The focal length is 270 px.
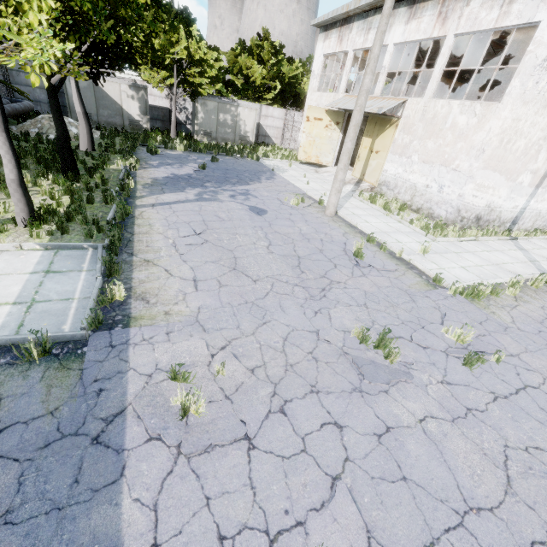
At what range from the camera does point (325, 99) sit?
22.4 m

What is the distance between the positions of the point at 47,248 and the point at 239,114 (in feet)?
73.8

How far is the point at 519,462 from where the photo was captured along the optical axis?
12.7 feet

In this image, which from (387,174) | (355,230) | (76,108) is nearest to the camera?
(355,230)

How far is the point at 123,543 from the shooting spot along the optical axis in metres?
2.54

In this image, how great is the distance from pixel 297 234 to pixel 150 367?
6.75 metres

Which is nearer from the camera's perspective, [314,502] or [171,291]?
[314,502]

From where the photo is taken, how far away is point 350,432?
3.82 meters

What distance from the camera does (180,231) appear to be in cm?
827

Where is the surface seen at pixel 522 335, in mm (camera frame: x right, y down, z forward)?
(6039, 1502, 6629)

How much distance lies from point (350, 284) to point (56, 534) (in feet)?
21.8

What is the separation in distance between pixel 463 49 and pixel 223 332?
29.6m

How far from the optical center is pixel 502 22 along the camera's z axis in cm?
1121

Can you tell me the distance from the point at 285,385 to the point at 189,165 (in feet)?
49.5

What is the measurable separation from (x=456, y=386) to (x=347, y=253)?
4.95m

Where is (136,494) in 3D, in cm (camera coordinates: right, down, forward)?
(-143, 231, 286)

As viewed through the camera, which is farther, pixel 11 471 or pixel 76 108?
pixel 76 108

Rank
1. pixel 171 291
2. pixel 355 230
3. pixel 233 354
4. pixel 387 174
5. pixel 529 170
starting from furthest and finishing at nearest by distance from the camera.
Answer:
pixel 387 174 → pixel 529 170 → pixel 355 230 → pixel 171 291 → pixel 233 354

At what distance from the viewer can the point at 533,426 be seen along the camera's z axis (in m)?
4.43

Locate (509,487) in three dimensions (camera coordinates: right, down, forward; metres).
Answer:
(3.07, 2.78, 3.55)

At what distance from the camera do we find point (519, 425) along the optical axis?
440 cm

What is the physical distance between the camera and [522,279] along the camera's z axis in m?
8.71

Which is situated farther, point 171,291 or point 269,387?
point 171,291
